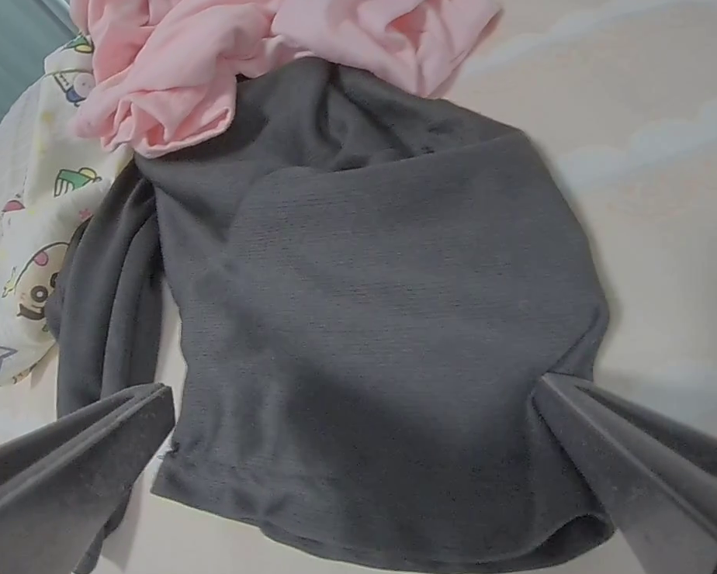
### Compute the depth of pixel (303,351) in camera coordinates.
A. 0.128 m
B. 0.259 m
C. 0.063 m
A

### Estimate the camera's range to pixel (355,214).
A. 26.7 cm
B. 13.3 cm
B

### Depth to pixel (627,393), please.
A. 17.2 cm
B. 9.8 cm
B

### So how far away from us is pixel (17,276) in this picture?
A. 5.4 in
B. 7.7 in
B

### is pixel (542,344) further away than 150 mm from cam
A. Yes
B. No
B

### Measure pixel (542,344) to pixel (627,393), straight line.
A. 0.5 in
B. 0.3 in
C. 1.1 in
C

